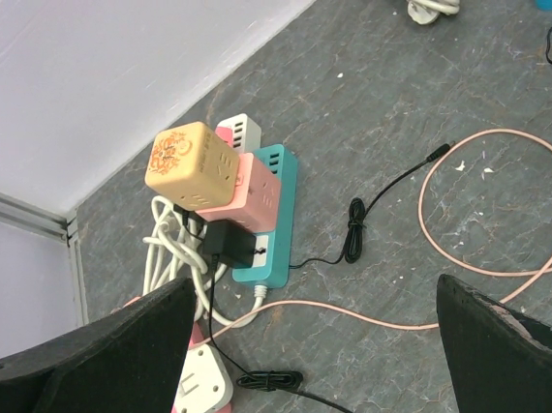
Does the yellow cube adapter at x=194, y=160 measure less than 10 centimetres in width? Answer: yep
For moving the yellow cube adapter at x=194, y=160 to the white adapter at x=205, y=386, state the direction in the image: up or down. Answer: down
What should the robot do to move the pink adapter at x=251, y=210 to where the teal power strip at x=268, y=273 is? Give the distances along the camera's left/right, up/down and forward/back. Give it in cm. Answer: right by 1.3 / down by 6.1 / forward by 2.3
